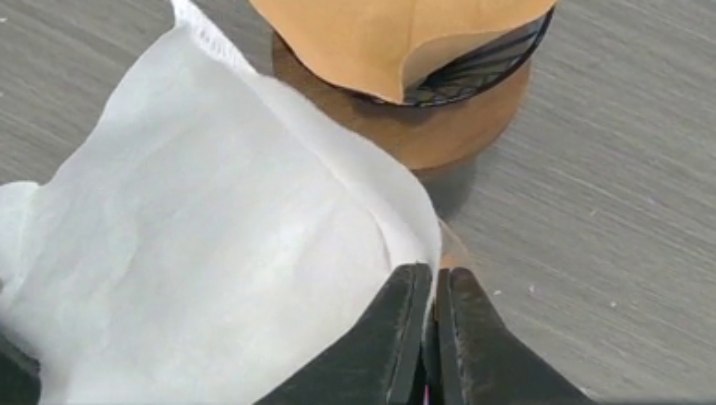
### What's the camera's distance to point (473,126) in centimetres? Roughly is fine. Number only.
29

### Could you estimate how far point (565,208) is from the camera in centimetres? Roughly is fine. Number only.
43

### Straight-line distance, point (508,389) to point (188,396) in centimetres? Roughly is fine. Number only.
7

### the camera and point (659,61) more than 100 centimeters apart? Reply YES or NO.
NO

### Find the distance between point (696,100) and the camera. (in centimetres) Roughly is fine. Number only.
45

